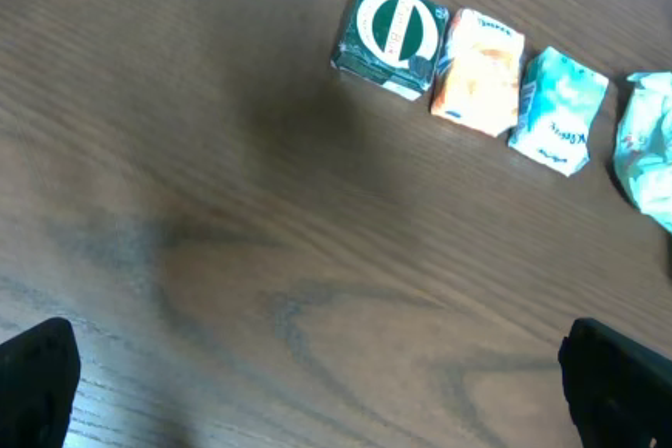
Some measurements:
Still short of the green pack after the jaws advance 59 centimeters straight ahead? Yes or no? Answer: no
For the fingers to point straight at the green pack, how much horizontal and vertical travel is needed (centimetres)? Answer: 4.6 centimeters right; 0.6 centimeters up
